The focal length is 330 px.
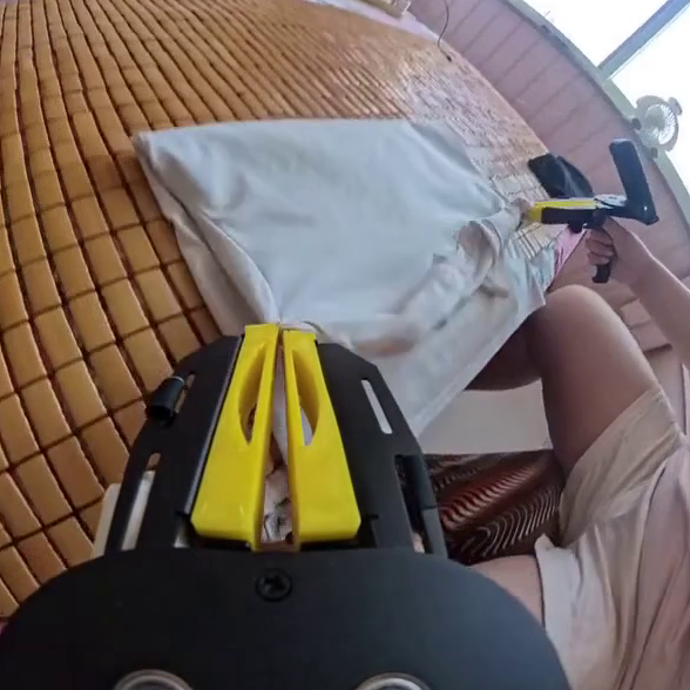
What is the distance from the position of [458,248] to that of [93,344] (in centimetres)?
40.2

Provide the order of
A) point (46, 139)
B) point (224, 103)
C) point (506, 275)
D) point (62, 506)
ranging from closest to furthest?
point (62, 506) → point (46, 139) → point (224, 103) → point (506, 275)

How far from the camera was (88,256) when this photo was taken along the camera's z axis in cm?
18.8

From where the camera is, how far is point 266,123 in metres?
0.313

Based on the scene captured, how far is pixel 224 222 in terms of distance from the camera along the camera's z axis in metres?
0.250

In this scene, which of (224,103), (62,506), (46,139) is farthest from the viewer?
(224,103)

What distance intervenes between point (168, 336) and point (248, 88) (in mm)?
351

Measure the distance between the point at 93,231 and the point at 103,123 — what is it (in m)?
0.138

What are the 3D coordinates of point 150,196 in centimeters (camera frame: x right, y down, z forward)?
(-16.1, -12.5, 22.8)

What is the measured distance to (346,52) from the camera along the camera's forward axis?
0.515 meters

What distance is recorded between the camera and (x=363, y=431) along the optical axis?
3.31 inches

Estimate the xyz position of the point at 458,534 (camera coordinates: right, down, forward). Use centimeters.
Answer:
(13.9, 22.1, 34.7)

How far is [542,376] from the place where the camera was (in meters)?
0.545

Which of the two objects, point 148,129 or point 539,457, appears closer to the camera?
point 148,129

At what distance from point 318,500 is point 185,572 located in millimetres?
31

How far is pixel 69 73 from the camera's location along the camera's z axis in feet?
0.674

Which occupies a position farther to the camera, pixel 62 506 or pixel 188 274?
pixel 188 274

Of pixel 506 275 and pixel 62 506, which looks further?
pixel 506 275

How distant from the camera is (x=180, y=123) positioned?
26.5cm

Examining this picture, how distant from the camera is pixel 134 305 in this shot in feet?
0.655

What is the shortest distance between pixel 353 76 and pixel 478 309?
0.465 meters

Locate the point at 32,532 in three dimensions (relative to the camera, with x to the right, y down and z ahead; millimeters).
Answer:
(-185, 122, 123)

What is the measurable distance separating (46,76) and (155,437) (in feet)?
1.476
